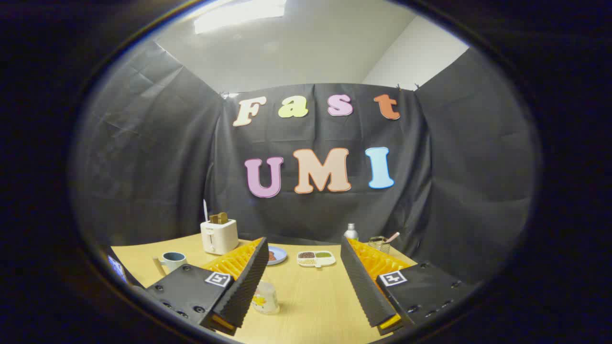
- Quick sanity check: the surface at (293, 166) more than 200 cm out from the camera?
- No.
- How far is the surface at (338, 169) from me, looking through this camera? Tell me briefly.
- 98.8 cm or so.
- Is the surface at (328, 211) in excess of 200 cm from the lens?
- No.
- What distance is the surface at (247, 166) from the camera at? Tell me briefly.
- Looks like 112.4 cm.
- what depth is the surface at (376, 95) at
Tell me briefly.
- Around 105.0 cm.
- I want to know how far the surface at (351, 131) is from the camera. Tell me briefly.
- Roughly 103.3 cm.
- What depth would a depth sensor at the camera report for the surface at (383, 129)? Tell me briefly.
- Looks like 98.6 cm.
